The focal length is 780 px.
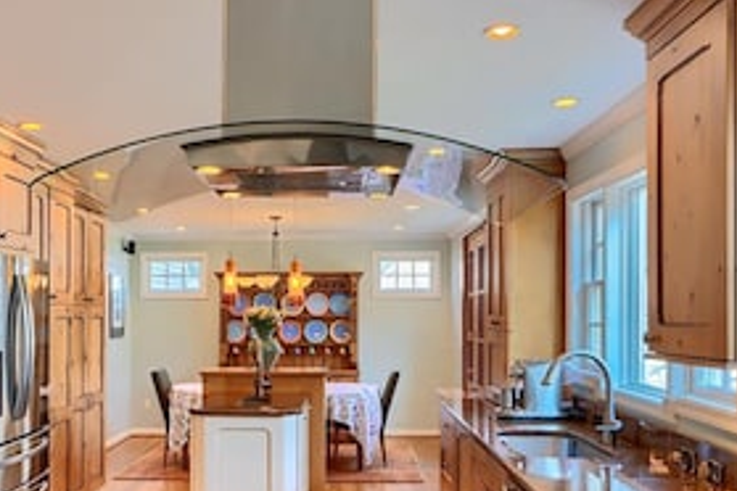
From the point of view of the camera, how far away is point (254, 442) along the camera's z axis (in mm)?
4544

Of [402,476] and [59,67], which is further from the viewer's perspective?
[402,476]

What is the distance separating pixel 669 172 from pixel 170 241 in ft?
24.2

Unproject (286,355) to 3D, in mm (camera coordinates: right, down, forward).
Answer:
(-981, 1308, 9009)

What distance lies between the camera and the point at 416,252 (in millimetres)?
9194

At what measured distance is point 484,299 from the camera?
574 cm

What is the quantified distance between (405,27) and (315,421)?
10.7 ft

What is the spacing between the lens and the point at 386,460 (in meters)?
7.35

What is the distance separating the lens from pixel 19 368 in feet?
13.0

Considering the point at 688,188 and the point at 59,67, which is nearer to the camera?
the point at 688,188

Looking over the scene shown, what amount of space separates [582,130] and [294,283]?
4.33m

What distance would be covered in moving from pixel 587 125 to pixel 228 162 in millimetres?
2797

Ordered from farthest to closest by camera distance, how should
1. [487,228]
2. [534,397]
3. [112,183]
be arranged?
[487,228], [534,397], [112,183]

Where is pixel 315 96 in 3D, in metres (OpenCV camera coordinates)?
(-0.13, -0.33, 1.79)

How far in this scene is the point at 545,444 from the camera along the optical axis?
11.8 ft

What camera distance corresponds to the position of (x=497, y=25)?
2.63m

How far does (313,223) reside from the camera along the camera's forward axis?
8.03 metres

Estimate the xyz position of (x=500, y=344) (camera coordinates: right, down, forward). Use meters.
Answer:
(0.84, 0.65, 5.06)

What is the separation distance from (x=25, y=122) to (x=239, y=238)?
5.15 metres

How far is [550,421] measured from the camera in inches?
155

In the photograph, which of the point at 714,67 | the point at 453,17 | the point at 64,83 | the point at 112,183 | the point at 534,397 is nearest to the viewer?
the point at 112,183

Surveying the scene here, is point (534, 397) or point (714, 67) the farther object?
point (534, 397)

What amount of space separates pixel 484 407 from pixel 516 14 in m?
2.71
